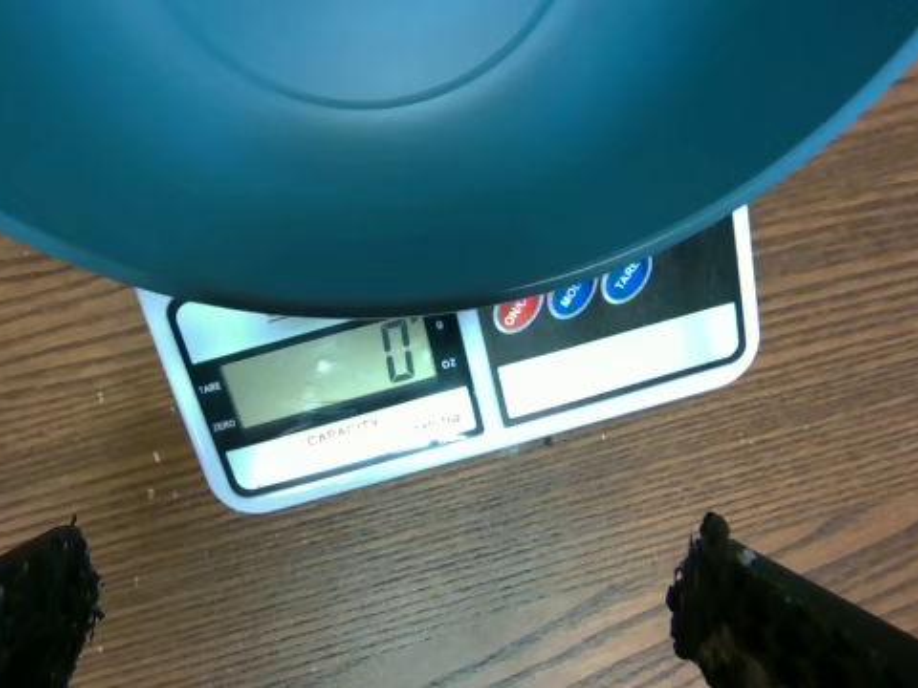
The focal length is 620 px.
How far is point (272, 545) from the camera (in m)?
0.18
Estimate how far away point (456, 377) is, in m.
0.16
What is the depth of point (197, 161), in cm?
11.4
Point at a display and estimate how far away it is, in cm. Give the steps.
Position in the image: (362, 362)
Edge pixels: (233, 397), (428, 343)
Apparent span = sqrt((428 - 233)^2 + (397 - 343)^2) = 202 px
Actual span: about 5.1 cm
Distance = focal length * actual span / apparent span = 620 * 5.1 / 202 = 15.7 cm
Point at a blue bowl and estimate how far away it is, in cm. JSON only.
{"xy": [280, 155], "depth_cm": 12.9}
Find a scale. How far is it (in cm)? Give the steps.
Position in the image: (331, 404)
Edge pixels: (178, 405), (756, 324)
Apparent span = sqrt((756 - 178)^2 + (405 - 324)^2) = 584 px
Actual span: about 15.2 cm
Distance = focal length * actual span / apparent span = 620 * 15.2 / 584 = 16.1 cm
